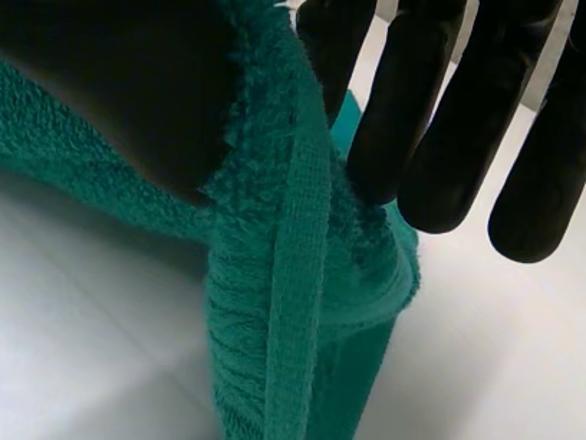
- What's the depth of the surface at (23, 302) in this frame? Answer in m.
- 0.216m
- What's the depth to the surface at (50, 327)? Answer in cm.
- 21.1cm
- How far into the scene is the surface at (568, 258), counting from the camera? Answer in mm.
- 373mm
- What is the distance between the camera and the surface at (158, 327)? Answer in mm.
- 223mm
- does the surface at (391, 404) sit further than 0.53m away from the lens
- no
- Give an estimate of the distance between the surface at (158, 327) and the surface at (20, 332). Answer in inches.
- 1.8in
